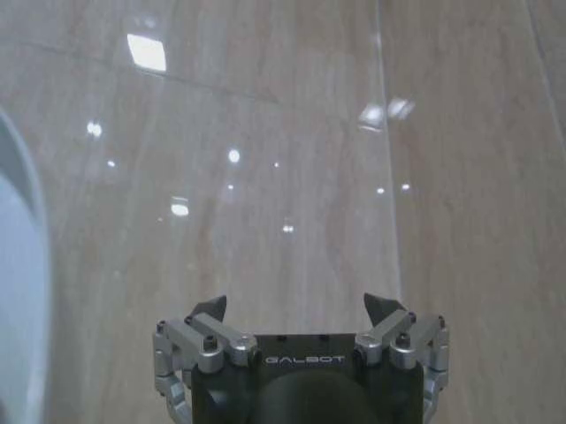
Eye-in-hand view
- The surface at column 127, row 144 vs the surface at column 303, row 151: is the first one farther from the camera? (Y/N)
= N
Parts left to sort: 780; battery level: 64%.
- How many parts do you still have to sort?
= 780 parts
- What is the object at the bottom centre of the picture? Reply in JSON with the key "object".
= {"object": "robot gripper"}
- Give the 3D distance separating the surface at column 302, row 43 and the point at column 265, row 177. Use centimetres. Digits only.
= 33.6
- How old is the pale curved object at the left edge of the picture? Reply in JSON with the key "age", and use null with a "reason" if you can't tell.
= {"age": null, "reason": "The photo doesn't show how old it is."}
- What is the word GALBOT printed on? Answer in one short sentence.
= It is printed on the black body between the two metal fingers.
- Depth of the surface at column 399, row 244 from the viewer, in centimetres? Digits only.
= 55.7
- Depth ordering question: the surface at column 302, row 43 in front of the point at column 265, row 177 relative to the camera? (Y/N)
= N
